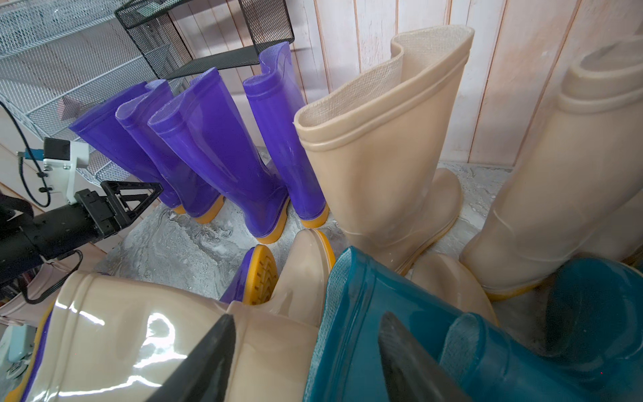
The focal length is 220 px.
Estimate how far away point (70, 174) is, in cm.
31.4
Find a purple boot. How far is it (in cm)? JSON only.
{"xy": [197, 123], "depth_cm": 30.6}
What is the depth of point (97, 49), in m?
0.546
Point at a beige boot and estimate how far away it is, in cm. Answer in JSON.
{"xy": [371, 131], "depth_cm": 15.6}
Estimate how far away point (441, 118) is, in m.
0.184
